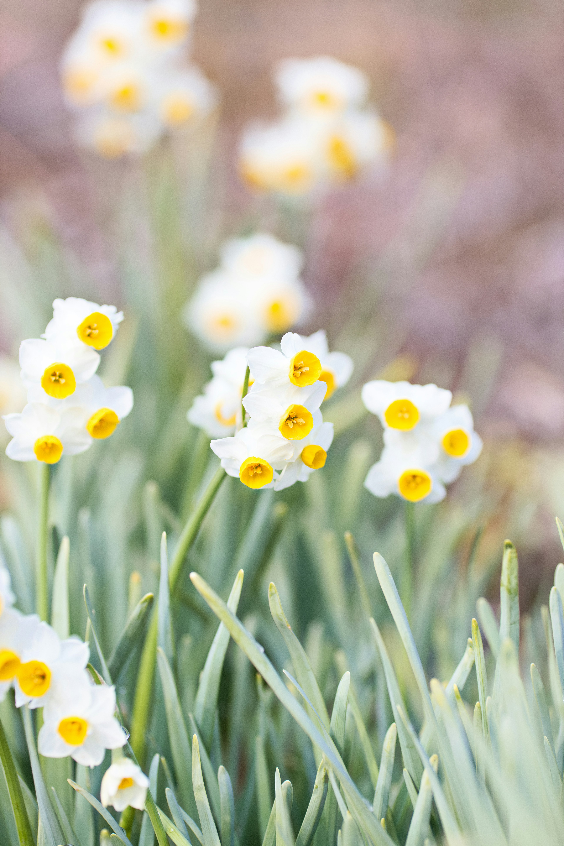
**Question:** Estimate how far from the lens the group of white flower at [272, 409] is.
[A] 297 mm [B] 571 mm [C] 1098 mm
**Answer:** A

**Question:** Would a 42 mm slot accommodate the group of white flower at [272, 409] widthwise?
[A] Yes [B] No
**Answer:** B

**Question:** Could you tell me how far apart the green flower stem at [154, 619] and the group of white flower at [272, 409] really are?
[A] 132 mm [B] 273 mm
**Answer:** A

